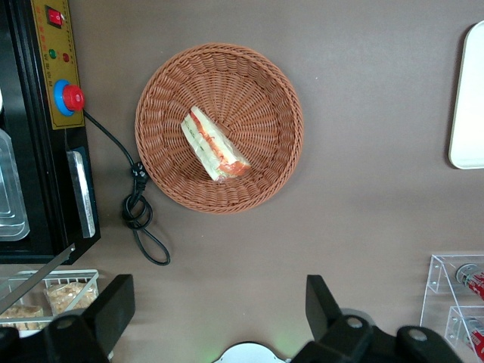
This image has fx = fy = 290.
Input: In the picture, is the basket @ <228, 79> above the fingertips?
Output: Yes.
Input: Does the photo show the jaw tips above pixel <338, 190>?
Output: No.
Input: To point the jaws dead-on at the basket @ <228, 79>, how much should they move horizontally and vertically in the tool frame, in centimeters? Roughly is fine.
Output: 1 centimeter left, 18 centimeters up.
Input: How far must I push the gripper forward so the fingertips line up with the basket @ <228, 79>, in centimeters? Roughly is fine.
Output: ~40 centimeters.
